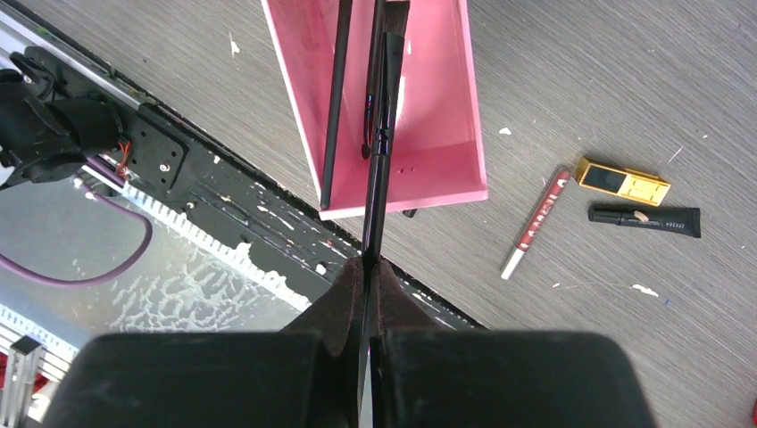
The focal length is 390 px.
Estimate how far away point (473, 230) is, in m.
0.420
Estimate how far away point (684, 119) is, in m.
0.337
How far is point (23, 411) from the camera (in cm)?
72.7
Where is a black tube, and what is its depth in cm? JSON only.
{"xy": [677, 220], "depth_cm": 36.0}
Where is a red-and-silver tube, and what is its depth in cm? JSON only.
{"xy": [561, 177], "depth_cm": 36.7}
